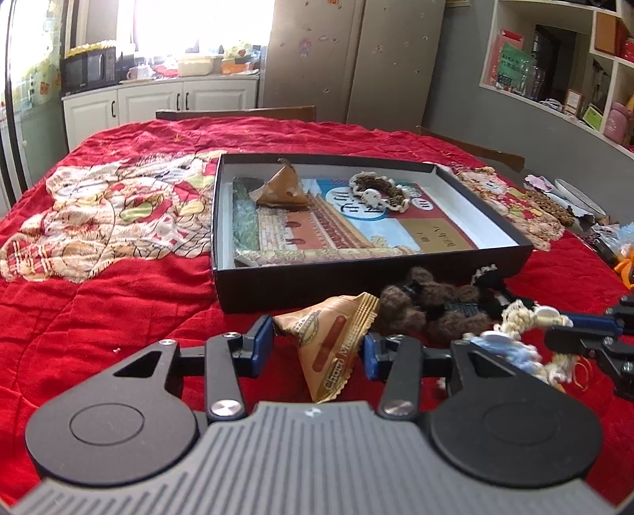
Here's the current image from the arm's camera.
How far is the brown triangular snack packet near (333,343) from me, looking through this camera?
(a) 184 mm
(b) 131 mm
(b) 131 mm

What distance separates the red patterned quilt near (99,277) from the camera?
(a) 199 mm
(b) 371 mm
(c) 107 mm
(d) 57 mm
(a) 199 mm

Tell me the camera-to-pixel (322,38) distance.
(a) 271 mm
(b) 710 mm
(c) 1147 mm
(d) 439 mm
(c) 1147 mm

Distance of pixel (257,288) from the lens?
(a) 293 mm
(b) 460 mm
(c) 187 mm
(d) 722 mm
(c) 187 mm

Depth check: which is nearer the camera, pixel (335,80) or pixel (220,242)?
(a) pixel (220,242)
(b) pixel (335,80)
(a) pixel (220,242)

